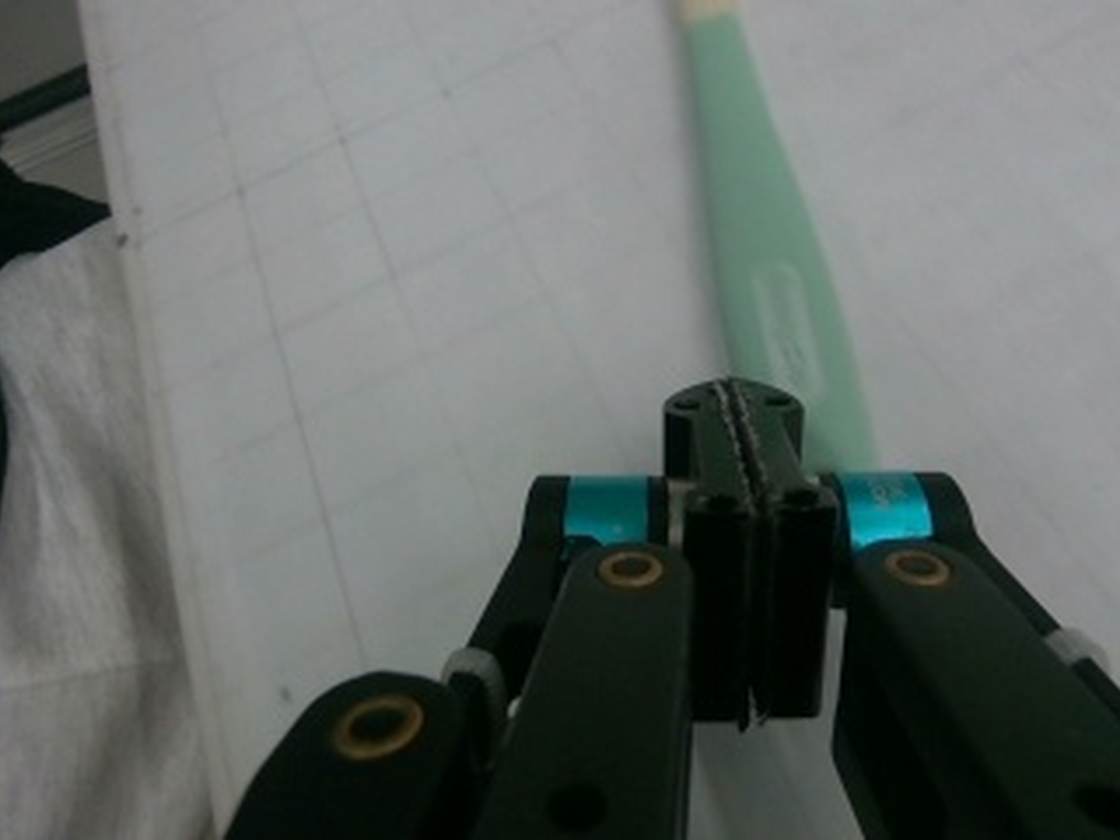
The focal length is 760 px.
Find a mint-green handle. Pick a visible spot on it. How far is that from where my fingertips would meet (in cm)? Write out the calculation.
Where the fingertips would meet: at (706, 463), depth ≈ 11.2 cm
Mint-green handle: at (775, 288), depth ≈ 12.4 cm
Forward = object depth - fingertip depth = 12.4 - 11.2 = 1.2 cm
Right of the fingertips ≈ 1.2 cm
Down from the fingertips ≈ -2.8 cm
Total distance = √(forward² + right² + down²) = √(1.2² + 1.2² + (-2.8)²) = 3.3 cm
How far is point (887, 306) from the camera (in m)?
0.119
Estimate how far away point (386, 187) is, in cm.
14.9
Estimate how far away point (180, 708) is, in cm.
20.3
